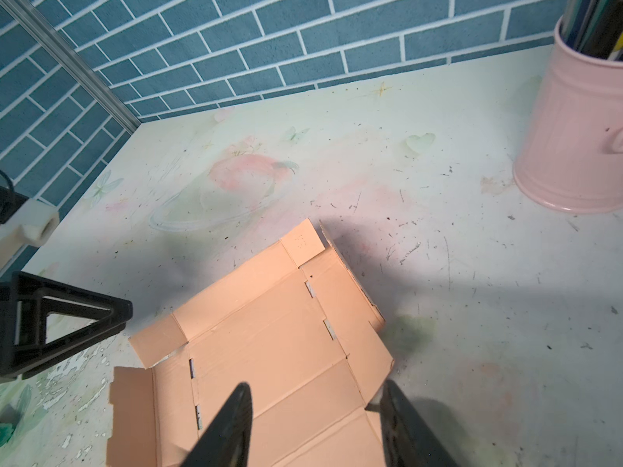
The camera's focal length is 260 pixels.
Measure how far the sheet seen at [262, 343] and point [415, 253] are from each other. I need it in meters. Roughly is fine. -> 0.17 meters
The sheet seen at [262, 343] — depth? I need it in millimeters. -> 259 millimeters
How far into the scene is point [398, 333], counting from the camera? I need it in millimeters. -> 222 millimeters
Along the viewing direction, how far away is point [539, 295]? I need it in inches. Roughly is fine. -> 8 inches
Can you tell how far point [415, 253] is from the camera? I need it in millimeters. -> 256 millimeters
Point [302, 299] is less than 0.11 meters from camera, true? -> no
